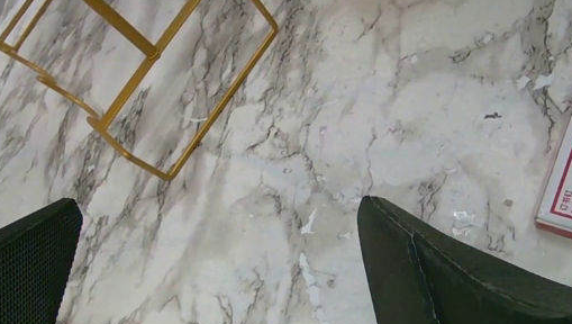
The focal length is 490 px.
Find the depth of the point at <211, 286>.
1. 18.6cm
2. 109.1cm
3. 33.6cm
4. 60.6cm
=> 3.
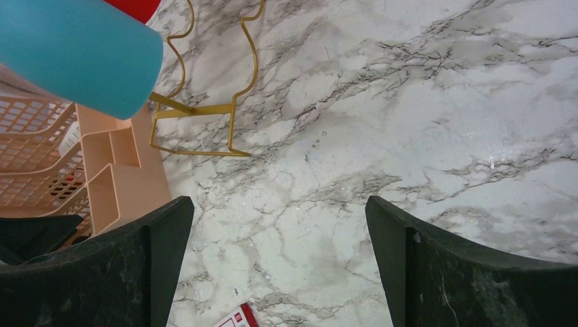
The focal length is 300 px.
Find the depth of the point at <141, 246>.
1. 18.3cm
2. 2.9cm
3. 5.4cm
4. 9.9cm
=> 4.
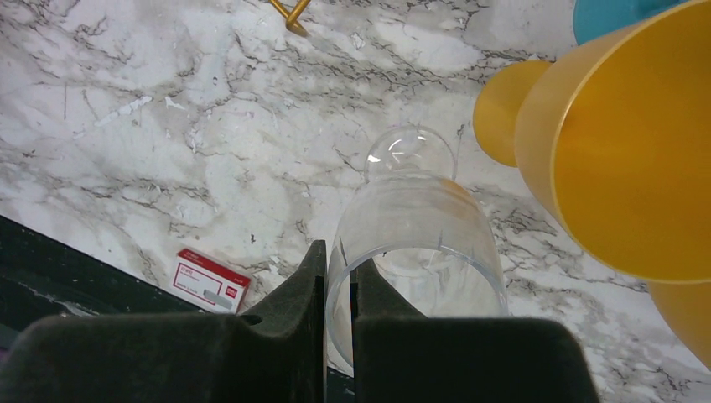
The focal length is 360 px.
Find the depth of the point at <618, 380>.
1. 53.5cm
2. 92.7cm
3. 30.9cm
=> 3.
